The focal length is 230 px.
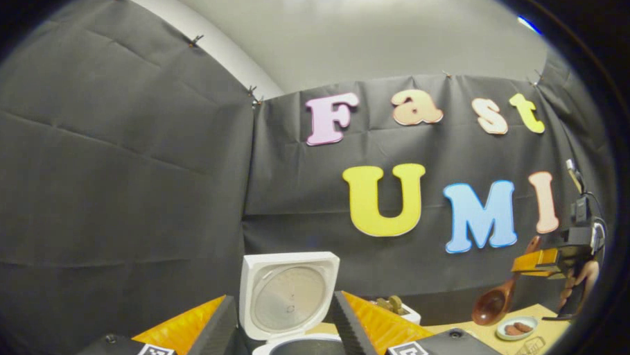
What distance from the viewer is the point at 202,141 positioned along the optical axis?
2.975 feet

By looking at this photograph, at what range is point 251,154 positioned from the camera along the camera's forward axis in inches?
51.50

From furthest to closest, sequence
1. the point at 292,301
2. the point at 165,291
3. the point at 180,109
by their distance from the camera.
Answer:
the point at 180,109 > the point at 165,291 > the point at 292,301

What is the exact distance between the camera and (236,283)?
960 mm

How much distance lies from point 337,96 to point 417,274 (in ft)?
3.582

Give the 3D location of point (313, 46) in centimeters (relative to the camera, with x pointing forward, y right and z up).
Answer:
(224.6, 4.8, 179.9)

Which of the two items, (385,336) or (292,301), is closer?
(385,336)

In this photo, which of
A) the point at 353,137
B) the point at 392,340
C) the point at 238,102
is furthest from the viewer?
the point at 238,102

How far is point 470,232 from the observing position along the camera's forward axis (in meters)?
0.720

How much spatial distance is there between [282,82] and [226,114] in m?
2.244

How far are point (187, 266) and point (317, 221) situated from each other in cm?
60.1

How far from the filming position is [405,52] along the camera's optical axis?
6.663 feet

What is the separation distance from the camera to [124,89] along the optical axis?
1.572ft

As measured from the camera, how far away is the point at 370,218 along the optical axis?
34.95 inches

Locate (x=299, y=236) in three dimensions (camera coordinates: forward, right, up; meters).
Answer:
(0.964, -0.065, -0.303)

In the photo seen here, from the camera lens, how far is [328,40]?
6.932 ft

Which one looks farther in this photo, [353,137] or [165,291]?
[353,137]

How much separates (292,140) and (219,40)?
1.905 meters

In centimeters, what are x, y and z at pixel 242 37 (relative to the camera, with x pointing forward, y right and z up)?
(209.6, -78.1, 199.4)

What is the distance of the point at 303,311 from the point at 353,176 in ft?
2.172

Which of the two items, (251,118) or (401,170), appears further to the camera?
(251,118)

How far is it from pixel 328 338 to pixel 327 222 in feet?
1.886

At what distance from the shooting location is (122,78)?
0.461 meters
